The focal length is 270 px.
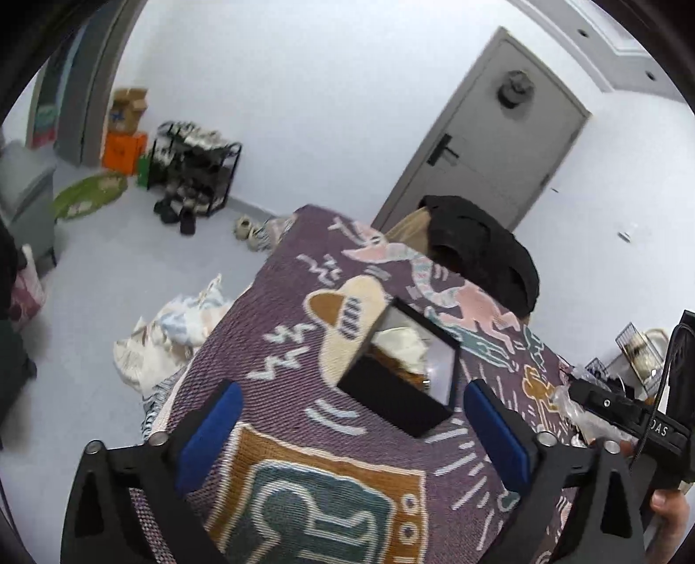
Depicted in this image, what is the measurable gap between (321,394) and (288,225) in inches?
12.53

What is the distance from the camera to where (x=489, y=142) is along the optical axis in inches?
53.61

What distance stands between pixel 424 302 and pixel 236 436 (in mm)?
375

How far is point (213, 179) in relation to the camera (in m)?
1.444

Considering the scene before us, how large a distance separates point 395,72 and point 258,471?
69.30 inches

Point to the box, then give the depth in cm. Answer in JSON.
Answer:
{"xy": [395, 404], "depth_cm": 22.5}

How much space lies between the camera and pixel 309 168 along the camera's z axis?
159.9 cm

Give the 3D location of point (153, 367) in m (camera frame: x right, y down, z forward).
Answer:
(-0.349, 0.145, 0.376)

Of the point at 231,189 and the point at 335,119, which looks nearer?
the point at 335,119

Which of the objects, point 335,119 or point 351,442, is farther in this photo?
point 335,119

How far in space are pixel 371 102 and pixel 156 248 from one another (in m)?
1.453

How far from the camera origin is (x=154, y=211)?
1.369m

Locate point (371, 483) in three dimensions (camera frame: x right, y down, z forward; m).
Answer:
(0.019, 0.165, 0.177)

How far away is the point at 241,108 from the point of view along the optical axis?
1379 millimetres

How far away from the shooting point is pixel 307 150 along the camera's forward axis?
1532mm

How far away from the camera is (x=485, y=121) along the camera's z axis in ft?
4.240

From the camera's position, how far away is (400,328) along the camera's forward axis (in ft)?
0.883

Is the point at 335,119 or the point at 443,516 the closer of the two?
the point at 443,516
